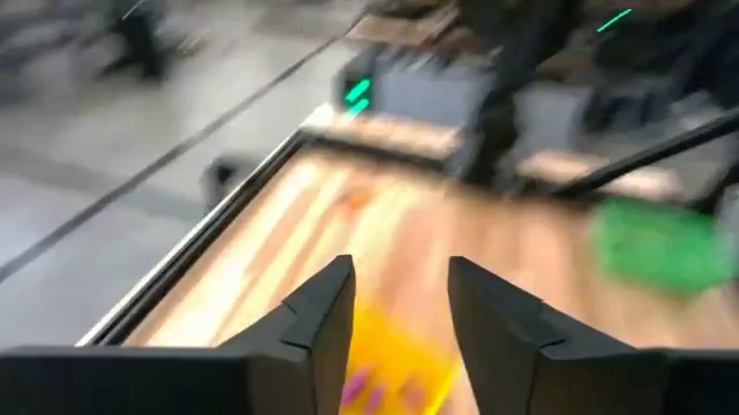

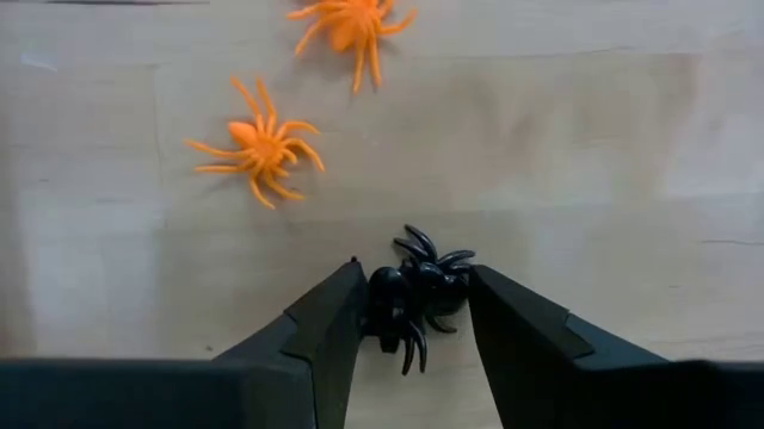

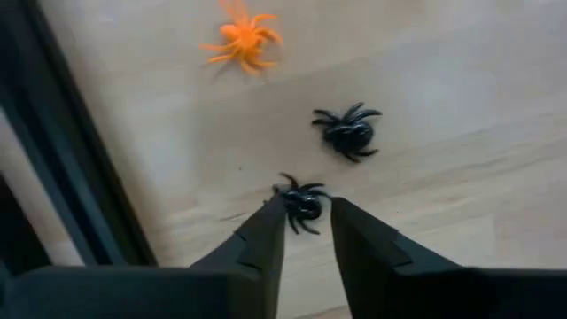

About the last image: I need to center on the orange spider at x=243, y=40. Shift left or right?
Relative to my fingers, the orange spider at x=243, y=40 is on my left.
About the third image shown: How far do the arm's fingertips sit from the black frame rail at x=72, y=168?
From the fingertips, the distance to the black frame rail at x=72, y=168 comes to 101 millimeters.
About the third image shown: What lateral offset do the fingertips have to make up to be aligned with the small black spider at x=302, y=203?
The horizontal offset in the image from the tool tip to the small black spider at x=302, y=203 is 2 millimeters to the left.
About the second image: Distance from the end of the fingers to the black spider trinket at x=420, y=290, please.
The black spider trinket at x=420, y=290 is located 7 millimeters from the end effector's fingertips.
